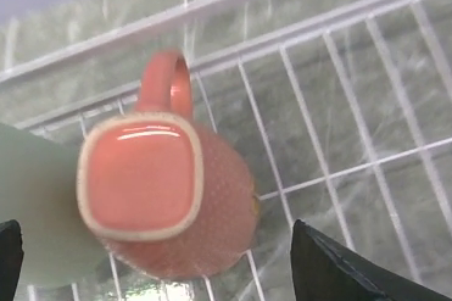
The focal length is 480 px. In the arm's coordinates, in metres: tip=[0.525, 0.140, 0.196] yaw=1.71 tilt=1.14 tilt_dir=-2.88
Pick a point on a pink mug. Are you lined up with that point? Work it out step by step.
Pink mug: pixel (165, 190)
Going straight down, the gripper lands at: (185, 249)
Offset right in the image ≈ -0.002 m
Offset up in the image ≈ 0.020 m
Image right, in the arm's axes = (cos(yaw), sin(yaw)) = (cos(1.71), sin(1.71)) = (-0.139, 0.990)
Image up, in the arm's axes = (-sin(yaw), cos(yaw)) = (-0.990, -0.139)
Move = offset right × image right + offset up × image up = -0.002 × (-0.139, 0.990) + 0.020 × (-0.990, -0.139) = (-0.020, -0.005) m
Goal = tip + move = (0.525, 0.140) + (-0.020, -0.005) = (0.505, 0.135) m
Distance to move = √((-0.020)² + (-0.005)²) = 0.021 m
Lined up (within 0.02 m)? 0.021 ≥ 0.02, so no
